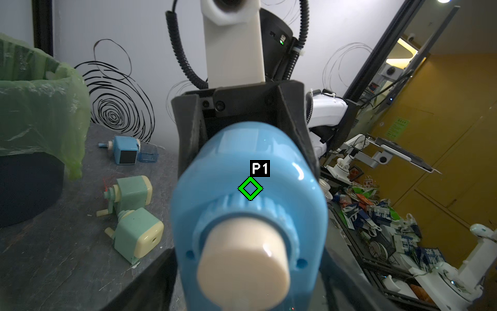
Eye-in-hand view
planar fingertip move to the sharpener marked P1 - 1 millimeter right; 51 millimeters up
